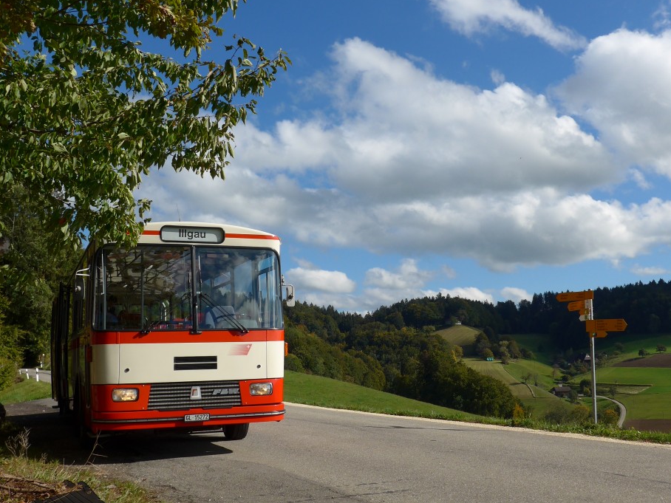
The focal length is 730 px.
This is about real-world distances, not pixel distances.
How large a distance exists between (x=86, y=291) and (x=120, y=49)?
354cm

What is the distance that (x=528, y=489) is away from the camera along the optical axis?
7141 mm

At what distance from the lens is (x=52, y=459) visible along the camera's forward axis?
9.66m

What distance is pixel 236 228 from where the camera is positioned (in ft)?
34.0

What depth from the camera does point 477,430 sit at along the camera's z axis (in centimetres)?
1354

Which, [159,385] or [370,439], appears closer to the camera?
[159,385]

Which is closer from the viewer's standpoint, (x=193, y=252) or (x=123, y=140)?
(x=123, y=140)

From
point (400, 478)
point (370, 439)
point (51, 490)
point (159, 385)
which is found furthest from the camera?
point (370, 439)

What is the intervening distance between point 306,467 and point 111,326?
3.04 metres

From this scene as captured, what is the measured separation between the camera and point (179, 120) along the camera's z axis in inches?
271

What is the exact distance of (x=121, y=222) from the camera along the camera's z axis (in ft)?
24.6

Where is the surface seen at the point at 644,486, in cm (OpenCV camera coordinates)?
(304, 232, 719)

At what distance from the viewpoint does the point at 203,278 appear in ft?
32.7

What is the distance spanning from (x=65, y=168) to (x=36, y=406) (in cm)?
1719

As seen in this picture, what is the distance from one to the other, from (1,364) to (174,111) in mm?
4033

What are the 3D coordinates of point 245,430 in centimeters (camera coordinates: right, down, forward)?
(-139, 279, 1149)

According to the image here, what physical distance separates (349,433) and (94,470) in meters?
5.35

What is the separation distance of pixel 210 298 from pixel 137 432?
4212 millimetres

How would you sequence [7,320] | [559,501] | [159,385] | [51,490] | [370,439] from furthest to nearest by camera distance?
[7,320] → [370,439] → [159,385] → [559,501] → [51,490]

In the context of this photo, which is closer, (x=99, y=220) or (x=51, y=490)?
(x=51, y=490)

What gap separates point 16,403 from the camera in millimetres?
24231

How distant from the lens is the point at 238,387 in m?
9.86

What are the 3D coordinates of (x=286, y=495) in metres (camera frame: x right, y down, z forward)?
(-0.47, 2.37, 7.18)
